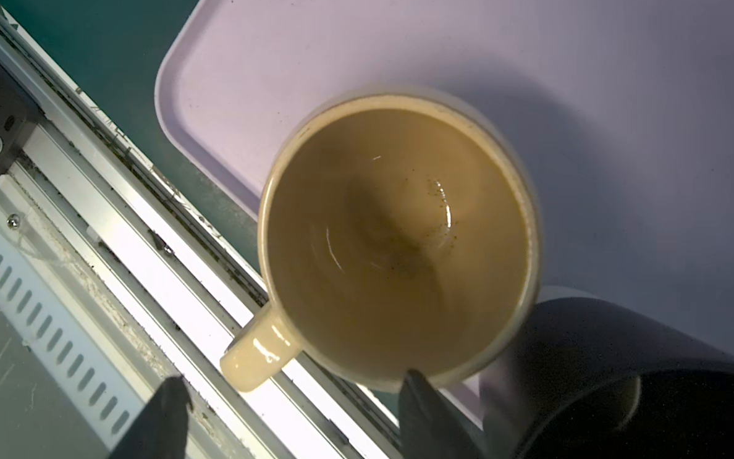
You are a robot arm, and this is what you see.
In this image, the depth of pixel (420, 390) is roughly 9.1 centimeters.
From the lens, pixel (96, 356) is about 24.9 centimeters away.
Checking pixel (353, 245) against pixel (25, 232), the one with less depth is pixel (353, 245).
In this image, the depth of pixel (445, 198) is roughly 20.0 centimeters.
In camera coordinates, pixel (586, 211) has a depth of 21.6 centimeters.
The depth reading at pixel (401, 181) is 19.7 centimeters.
